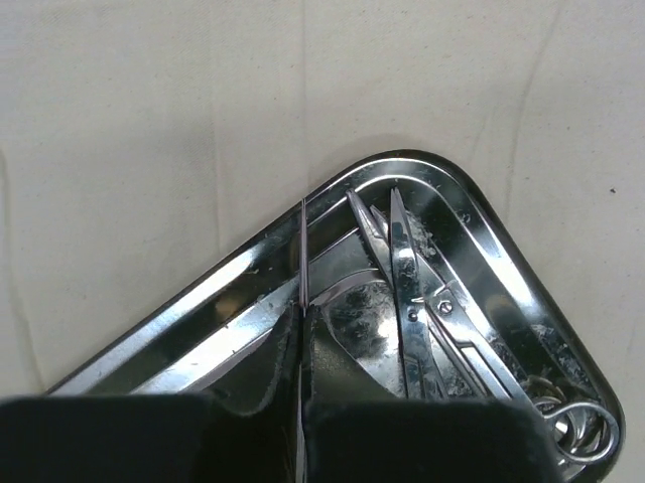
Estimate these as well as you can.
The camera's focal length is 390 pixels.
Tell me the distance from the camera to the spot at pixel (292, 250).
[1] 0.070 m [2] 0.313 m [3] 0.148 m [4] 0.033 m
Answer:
3
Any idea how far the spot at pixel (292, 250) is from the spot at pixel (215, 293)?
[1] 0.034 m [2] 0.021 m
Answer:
1
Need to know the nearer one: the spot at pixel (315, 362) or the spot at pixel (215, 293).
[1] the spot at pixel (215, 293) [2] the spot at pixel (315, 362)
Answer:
2
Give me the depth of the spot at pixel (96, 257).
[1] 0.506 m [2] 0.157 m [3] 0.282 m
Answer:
2
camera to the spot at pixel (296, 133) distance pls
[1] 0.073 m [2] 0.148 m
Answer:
2
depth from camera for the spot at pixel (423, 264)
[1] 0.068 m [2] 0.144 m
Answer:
2
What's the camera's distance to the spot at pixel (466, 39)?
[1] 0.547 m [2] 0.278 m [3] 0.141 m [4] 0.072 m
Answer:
3
